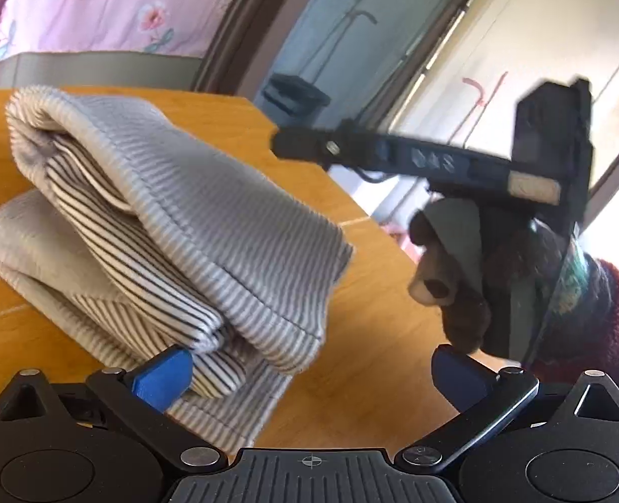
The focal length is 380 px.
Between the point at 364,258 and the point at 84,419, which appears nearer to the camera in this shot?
the point at 84,419

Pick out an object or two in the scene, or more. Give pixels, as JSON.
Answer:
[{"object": "striped garment", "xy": [148, 236]}]

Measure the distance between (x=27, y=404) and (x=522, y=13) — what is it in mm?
1647

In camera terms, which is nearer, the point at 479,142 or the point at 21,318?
the point at 21,318

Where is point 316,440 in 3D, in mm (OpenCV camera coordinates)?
(4, 104, 190)

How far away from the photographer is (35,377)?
0.248ft

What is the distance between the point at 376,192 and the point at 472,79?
603mm

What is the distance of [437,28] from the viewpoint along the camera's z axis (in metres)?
1.217

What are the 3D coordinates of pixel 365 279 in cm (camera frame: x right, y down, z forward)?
(5.1, 2.5, 33.9)

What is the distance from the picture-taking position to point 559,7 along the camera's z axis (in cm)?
98.9

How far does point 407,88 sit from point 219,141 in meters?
1.224

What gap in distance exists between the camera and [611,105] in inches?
40.49

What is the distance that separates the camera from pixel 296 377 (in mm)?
219

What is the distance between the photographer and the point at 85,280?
0.145 m

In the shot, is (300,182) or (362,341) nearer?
(362,341)

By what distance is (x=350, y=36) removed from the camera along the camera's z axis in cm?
136.7

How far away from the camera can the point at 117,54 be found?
3.386 ft

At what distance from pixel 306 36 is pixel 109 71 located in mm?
825
